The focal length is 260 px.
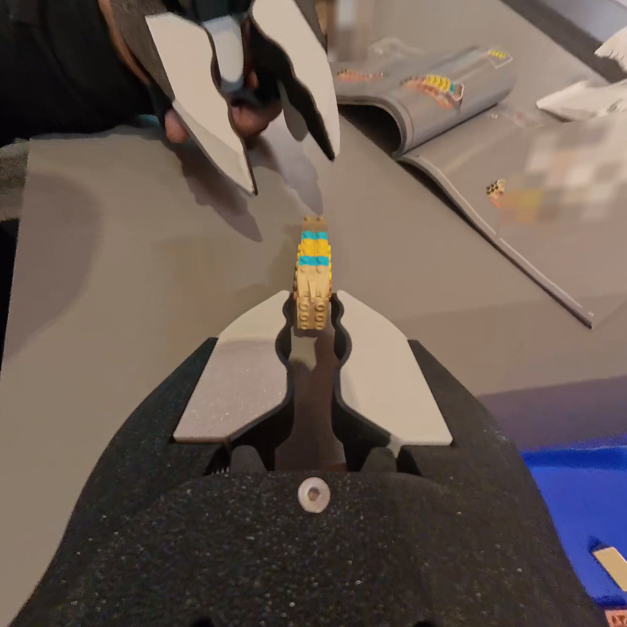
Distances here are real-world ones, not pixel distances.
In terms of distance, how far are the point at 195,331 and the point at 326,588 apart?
160mm

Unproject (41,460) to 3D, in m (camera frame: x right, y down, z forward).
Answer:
(-0.151, 0.082, 0.146)

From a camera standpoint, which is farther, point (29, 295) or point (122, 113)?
point (122, 113)

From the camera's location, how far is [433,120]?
21.3 centimetres

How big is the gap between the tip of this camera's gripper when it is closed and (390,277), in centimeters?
7.2

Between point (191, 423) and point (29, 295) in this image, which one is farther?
point (29, 295)

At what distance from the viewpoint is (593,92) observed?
0.787ft

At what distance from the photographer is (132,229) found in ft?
0.683

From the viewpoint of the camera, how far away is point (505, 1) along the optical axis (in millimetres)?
338

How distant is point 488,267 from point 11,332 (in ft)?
1.085

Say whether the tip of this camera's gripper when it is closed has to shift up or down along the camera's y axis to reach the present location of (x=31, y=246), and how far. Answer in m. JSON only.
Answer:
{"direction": "up", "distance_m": 0.042}

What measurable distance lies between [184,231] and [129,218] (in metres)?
0.048

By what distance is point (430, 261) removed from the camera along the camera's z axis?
0.630ft

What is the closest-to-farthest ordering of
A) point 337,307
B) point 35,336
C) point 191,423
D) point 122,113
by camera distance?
point 191,423, point 337,307, point 35,336, point 122,113

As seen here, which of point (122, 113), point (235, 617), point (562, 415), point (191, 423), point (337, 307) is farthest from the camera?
point (122, 113)

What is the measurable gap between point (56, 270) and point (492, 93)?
37.8 centimetres

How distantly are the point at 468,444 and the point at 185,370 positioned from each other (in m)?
0.079

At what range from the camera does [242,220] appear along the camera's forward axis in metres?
0.210

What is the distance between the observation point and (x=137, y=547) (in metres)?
0.043

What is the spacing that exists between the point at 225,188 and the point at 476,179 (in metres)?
0.206

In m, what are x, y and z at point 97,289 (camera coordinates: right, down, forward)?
(-0.154, -0.017, 0.188)

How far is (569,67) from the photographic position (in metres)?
0.280

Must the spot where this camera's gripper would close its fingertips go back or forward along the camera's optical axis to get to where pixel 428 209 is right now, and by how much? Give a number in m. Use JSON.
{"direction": "forward", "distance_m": 0.066}

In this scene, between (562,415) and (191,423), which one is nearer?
(191,423)

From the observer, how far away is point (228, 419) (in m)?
0.067

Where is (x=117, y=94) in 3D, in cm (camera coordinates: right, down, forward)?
(-16.3, -18.1, 21.8)

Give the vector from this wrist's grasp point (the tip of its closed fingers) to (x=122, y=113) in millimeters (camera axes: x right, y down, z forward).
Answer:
(-171, -170, 92)
